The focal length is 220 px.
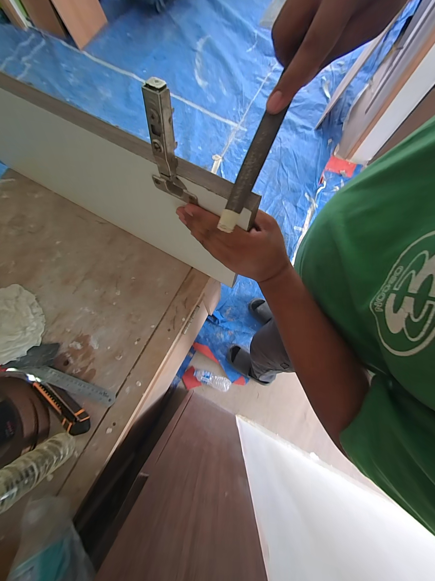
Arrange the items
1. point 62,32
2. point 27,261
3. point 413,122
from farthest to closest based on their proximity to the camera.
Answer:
1. point 62,32
2. point 413,122
3. point 27,261

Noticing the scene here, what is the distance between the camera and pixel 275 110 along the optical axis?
19.8cm

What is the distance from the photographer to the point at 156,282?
535 millimetres

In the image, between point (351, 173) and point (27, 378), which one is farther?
point (351, 173)

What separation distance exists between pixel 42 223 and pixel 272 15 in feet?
7.023

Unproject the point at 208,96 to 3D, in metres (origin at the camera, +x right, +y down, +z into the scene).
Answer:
(-0.068, -1.467, 1.626)

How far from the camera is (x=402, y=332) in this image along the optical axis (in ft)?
0.577

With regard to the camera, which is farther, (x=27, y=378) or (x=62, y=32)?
(x=62, y=32)

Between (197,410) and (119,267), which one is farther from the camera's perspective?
(197,410)

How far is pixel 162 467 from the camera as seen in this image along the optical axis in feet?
1.534

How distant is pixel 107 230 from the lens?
0.570 meters

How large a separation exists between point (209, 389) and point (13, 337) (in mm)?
905

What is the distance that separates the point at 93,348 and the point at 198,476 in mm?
383

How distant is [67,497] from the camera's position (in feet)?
1.384

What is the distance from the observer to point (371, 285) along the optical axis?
0.718ft

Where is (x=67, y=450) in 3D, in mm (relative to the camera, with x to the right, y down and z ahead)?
(-311, 329, 445)

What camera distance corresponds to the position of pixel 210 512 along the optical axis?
1.442ft

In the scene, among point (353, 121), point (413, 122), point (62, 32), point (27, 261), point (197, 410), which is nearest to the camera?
point (27, 261)

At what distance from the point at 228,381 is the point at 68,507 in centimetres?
81.2

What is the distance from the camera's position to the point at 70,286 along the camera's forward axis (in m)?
0.532

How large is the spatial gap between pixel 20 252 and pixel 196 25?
7.900 feet

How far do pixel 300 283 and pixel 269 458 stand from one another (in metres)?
0.895

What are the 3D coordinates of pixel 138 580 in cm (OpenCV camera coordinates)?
(-9.9, 36.3, 26.9)
